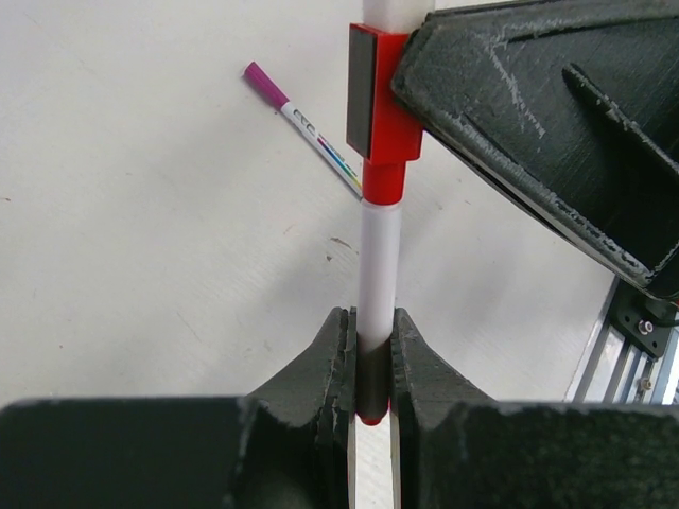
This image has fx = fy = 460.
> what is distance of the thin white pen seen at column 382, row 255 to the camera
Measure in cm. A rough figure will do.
10 cm
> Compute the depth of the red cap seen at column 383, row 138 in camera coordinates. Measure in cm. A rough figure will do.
8 cm
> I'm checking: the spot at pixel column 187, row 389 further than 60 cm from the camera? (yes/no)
no
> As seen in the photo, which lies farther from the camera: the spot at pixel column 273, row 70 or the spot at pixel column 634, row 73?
the spot at pixel column 273, row 70
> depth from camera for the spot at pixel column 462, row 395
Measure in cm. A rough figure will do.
8 cm
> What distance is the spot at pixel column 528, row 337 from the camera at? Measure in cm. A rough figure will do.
38 cm
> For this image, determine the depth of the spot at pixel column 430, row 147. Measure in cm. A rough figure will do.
40 cm
